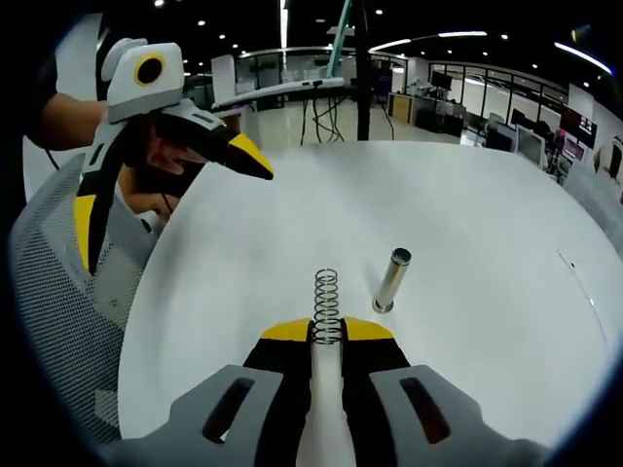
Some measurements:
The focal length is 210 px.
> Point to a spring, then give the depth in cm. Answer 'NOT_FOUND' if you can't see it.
column 328, row 299, 15.6 cm
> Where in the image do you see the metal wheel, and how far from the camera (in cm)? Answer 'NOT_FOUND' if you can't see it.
NOT_FOUND
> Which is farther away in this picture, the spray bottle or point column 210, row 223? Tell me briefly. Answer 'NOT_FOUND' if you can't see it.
NOT_FOUND
